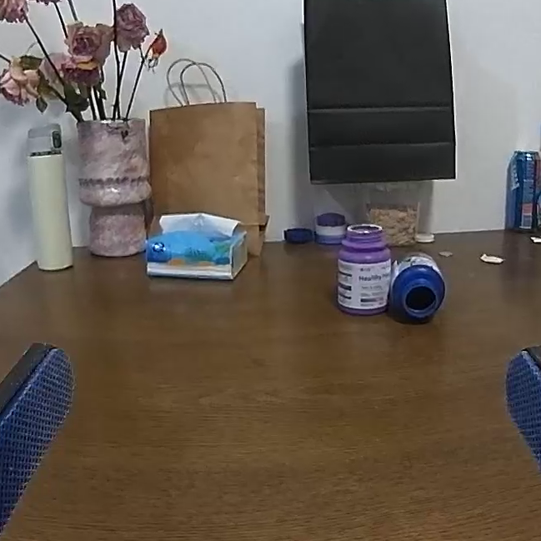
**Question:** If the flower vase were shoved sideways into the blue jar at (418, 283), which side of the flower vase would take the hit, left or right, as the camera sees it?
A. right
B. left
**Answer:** A.

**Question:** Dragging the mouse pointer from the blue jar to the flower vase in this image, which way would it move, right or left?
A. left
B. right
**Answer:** A.

